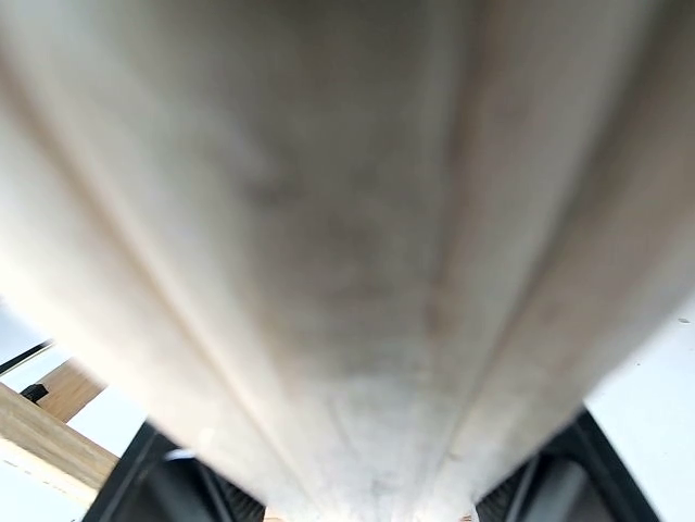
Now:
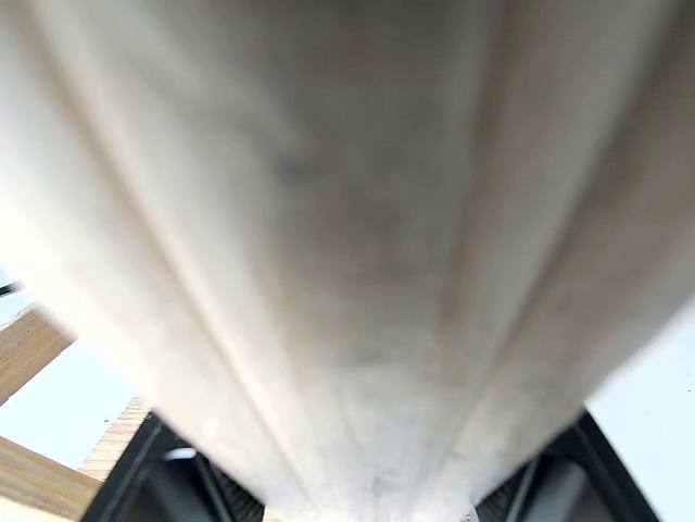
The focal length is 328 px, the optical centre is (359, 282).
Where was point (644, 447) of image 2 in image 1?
[616, 429]
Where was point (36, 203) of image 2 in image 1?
out of view
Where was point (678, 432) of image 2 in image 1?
[645, 407]
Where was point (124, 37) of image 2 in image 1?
out of view
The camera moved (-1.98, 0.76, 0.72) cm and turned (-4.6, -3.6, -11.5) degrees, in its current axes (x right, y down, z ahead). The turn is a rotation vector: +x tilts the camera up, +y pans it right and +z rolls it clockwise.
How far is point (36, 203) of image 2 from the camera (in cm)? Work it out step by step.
Same point in image 1: out of view, so can't triangulate
Depth by eye ≈ 3.9 cm
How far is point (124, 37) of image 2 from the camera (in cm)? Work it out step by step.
Same point in image 1: out of view, so can't triangulate
Depth by eye ≈ 3.5 cm
